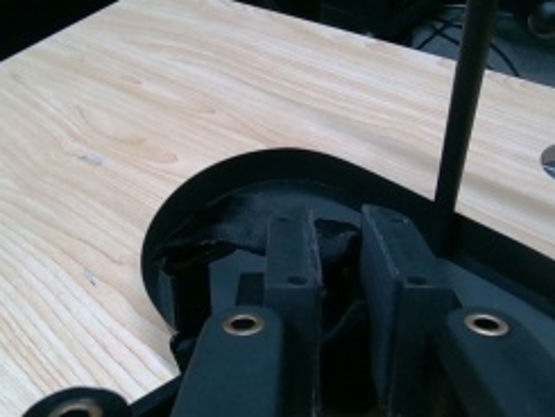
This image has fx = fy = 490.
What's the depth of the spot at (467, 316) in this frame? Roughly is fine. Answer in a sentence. The distance from the camera to the spot at (467, 316) is 7 cm.
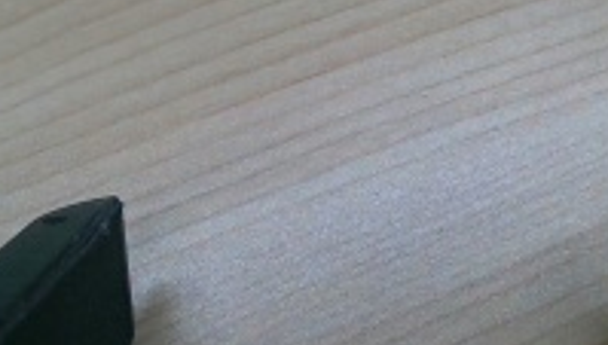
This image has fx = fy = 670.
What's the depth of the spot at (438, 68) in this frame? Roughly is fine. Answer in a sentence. The distance from the camera to the spot at (438, 68) is 13 cm.
